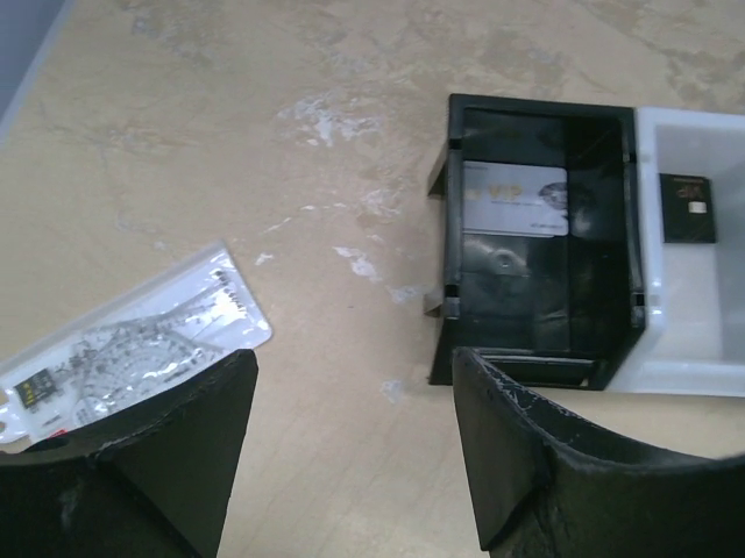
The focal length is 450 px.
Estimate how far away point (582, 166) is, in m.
0.33
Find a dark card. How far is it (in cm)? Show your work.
Pixel: (687, 194)
Edges: (686, 175), (690, 241)
Size in the image = sqrt((690 - 686)^2 + (241 - 175)^2) = 66 px
True size ≈ 5.3 cm
Distance = focal length * true size / size in the image = 450 * 5.3 / 66 = 36.1 cm
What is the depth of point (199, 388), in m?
0.10
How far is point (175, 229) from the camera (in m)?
0.33
